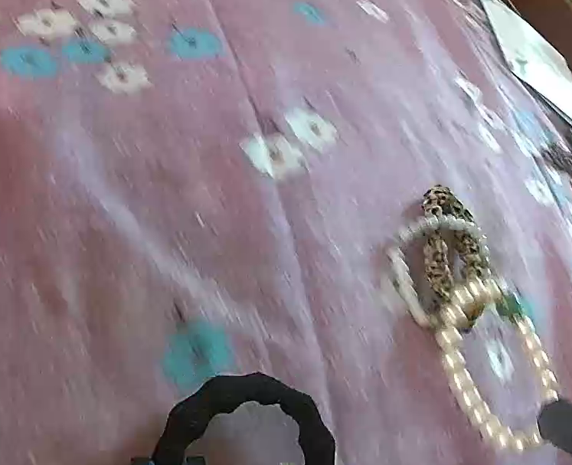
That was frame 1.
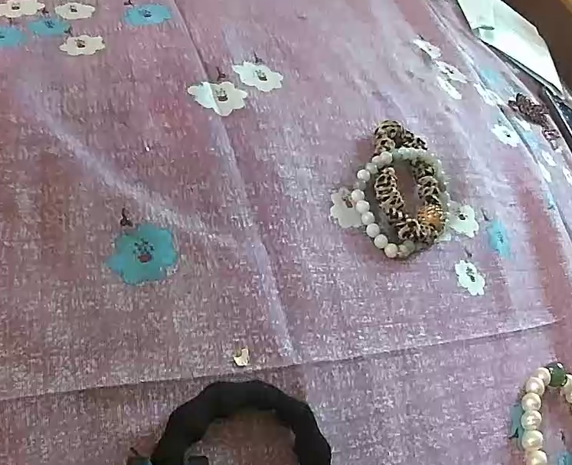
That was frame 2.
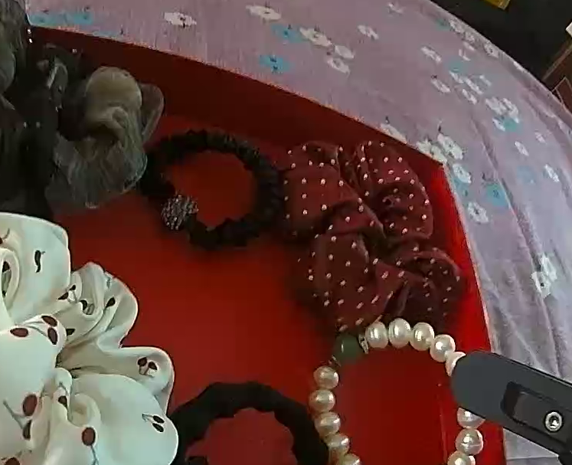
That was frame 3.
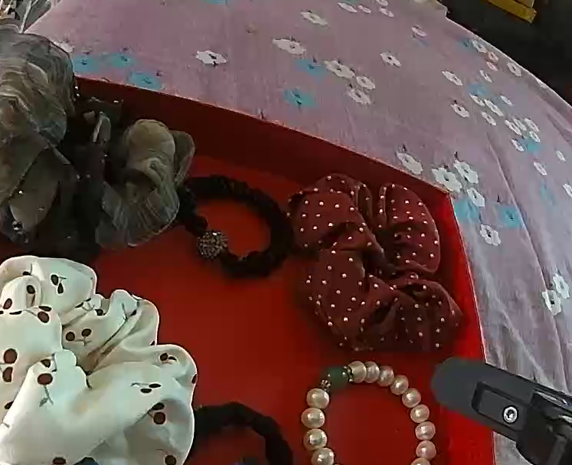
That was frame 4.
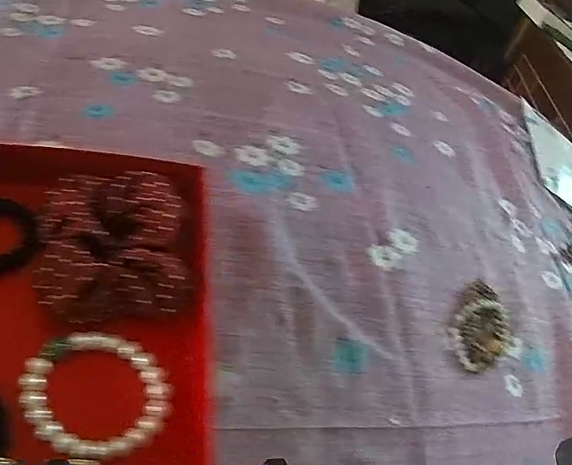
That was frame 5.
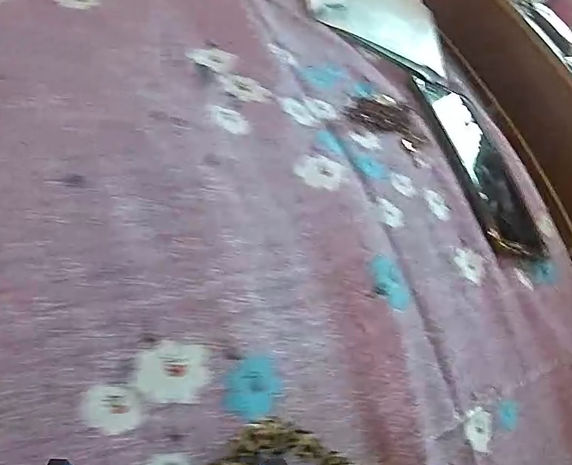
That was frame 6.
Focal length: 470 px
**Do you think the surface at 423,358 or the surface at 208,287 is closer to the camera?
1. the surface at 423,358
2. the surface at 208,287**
2

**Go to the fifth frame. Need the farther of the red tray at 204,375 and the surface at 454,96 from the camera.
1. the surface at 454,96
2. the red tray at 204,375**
1

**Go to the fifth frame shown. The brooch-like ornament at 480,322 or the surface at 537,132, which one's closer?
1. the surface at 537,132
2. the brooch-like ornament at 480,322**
2

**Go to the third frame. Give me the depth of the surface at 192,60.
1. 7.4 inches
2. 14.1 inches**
1

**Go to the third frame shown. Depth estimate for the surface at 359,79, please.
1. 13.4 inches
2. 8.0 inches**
1

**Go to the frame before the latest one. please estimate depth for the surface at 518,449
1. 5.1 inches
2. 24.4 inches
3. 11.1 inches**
3

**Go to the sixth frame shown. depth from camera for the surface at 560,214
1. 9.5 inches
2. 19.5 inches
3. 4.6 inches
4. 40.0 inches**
2

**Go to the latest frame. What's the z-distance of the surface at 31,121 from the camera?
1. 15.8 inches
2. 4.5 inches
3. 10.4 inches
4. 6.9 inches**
4

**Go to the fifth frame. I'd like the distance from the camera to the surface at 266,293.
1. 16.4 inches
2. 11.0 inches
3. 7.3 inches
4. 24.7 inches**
2

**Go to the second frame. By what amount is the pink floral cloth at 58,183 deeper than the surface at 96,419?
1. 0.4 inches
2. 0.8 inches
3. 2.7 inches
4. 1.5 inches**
4

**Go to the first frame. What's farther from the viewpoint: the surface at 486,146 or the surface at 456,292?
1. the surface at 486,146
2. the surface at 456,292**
1

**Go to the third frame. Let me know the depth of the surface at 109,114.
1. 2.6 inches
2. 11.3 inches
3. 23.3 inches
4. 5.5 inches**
4

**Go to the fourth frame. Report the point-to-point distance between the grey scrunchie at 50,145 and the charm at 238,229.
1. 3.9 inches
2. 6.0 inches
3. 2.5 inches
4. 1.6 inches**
1

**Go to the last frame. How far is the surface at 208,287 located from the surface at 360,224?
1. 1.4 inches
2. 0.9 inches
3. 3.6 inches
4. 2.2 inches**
3

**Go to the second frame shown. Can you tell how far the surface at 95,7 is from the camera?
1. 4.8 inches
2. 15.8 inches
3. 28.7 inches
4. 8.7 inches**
4

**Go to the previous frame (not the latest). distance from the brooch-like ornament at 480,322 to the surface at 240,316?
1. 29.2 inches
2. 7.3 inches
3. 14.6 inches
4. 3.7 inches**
2

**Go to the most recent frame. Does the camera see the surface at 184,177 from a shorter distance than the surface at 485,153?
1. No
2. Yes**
2

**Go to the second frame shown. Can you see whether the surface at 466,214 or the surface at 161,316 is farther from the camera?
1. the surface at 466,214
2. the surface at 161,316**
1

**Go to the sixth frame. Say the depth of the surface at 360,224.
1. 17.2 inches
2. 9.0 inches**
2

